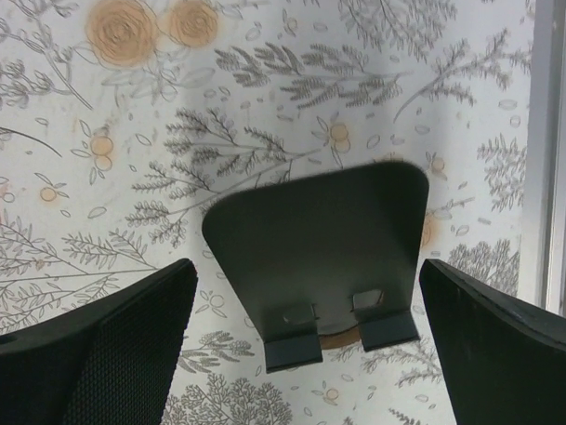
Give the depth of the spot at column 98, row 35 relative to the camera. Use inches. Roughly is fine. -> I'd say 9 in.
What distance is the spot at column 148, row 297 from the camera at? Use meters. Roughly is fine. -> Maybe 0.11 m.
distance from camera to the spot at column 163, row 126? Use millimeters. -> The depth is 239 mm.
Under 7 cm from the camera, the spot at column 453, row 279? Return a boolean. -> false
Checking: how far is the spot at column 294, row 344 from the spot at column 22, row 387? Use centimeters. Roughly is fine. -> Just about 12 cm.
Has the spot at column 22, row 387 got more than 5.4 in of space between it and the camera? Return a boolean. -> false
